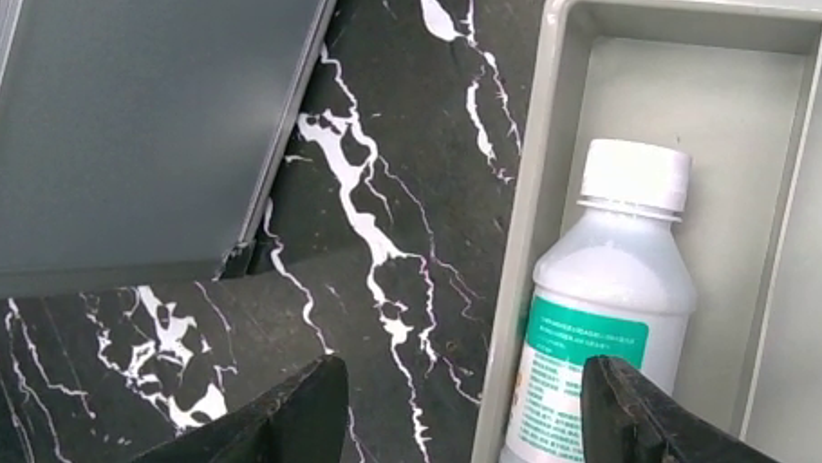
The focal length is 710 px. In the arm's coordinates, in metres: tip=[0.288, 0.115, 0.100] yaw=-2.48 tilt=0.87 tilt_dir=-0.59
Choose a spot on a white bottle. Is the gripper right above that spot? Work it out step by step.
White bottle: pixel (600, 322)
Going straight down, the gripper lands at: (528, 339)
Offset right in the picture ≈ 0.021 m
Offset up in the picture ≈ 0.006 m
Picture right, in the arm's axes = (cos(yaw), sin(yaw)) = (cos(-2.48), sin(-2.48)) = (-0.789, -0.614)
Picture up, in the arm's axes = (-sin(yaw), cos(yaw)) = (0.614, -0.789)
Move = offset right × picture right + offset up × picture up = 0.021 × (-0.789, -0.614) + 0.006 × (0.614, -0.789) = (-0.013, -0.018) m
Target = tip + move = (0.288, 0.115) + (-0.013, -0.018) = (0.275, 0.097) m
Length of the move = √((-0.013)² + (-0.018)²) = 0.022 m
Lined up (within 0.02 m)? 0.022 ≥ 0.02, so no
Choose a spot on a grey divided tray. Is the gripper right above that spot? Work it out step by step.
Grey divided tray: pixel (559, 120)
Going straight down, the gripper lands at: (528, 339)
Offset right in the picture ≈ 0.005 m
Offset up in the picture ≈ 0.061 m
Picture right, in the arm's axes = (cos(yaw), sin(yaw)) = (cos(-2.48), sin(-2.48)) = (-0.789, -0.614)
Picture up, in the arm's axes = (-sin(yaw), cos(yaw)) = (0.614, -0.789)
Move = offset right × picture right + offset up × picture up = 0.005 × (-0.789, -0.614) + 0.061 × (0.614, -0.789) = (0.034, -0.051) m
Target = tip + move = (0.288, 0.115) + (0.034, -0.051) = (0.322, 0.064) m
Length of the move = √(0.034² + (-0.051)²) = 0.061 m
Lined up (within 0.02 m)? 0.061 ≥ 0.02, so no
